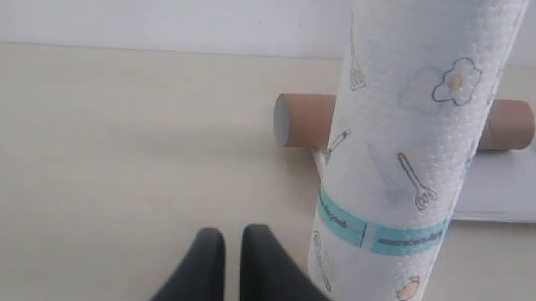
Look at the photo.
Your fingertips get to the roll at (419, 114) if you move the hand 8.9 cm to the right, 0.2 cm up and 13.7 cm forward.
